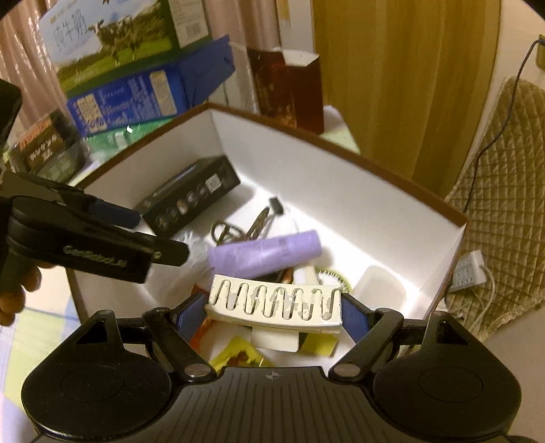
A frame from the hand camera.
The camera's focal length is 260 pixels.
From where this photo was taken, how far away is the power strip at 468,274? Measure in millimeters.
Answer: approx. 445 millimeters
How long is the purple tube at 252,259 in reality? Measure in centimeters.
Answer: approx. 11.2 centimeters
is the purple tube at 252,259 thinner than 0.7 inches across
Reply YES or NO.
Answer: NO
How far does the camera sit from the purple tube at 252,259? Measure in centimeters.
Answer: approx. 24.4 centimeters
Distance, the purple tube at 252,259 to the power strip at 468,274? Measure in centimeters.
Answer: approx. 50.9 centimeters
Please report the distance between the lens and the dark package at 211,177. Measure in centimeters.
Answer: approx. 29.5 centimeters
